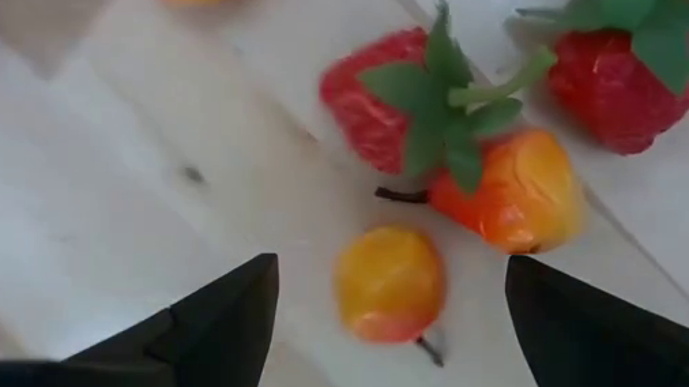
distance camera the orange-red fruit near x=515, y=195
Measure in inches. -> 3.7
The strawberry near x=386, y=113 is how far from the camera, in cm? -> 8.9
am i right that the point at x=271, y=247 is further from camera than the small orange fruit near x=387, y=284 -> Yes
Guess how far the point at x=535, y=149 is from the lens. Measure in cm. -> 9.4
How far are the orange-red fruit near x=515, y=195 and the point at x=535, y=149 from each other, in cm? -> 1.1
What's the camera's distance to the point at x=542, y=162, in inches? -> 3.7
